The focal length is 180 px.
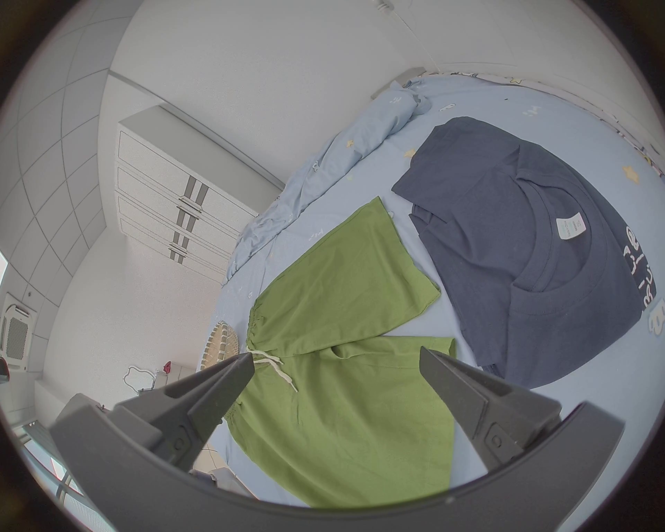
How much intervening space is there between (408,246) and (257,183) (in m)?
1.65

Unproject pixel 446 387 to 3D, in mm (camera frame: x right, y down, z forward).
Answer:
(50, 52, 60)

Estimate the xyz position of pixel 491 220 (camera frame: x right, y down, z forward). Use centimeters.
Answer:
(19.6, -5.6, 17.1)

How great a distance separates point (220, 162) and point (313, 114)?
0.88 meters

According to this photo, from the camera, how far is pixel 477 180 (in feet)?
0.67

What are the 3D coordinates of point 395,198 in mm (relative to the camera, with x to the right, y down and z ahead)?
(130, -139, 344)

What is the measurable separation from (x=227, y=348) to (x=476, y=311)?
60.4 cm

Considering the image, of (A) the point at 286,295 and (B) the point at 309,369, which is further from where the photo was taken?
(A) the point at 286,295

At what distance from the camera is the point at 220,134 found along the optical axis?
124.1 centimetres

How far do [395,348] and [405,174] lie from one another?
13.19 inches

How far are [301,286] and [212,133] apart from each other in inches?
70.20

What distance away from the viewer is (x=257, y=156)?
1450mm

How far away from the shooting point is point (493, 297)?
14.5 cm

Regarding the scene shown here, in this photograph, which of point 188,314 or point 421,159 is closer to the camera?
point 421,159

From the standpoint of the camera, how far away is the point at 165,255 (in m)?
1.78

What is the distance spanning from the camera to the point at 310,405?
0.23 meters

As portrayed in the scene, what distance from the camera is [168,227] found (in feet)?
4.77

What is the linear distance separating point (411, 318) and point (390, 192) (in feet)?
0.90

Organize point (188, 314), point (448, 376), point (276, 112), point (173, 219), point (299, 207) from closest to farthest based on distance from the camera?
point (448, 376) → point (299, 207) → point (276, 112) → point (173, 219) → point (188, 314)

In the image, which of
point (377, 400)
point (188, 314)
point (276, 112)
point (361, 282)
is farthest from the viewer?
point (188, 314)

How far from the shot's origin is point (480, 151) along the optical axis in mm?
219

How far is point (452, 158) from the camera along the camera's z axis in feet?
0.85
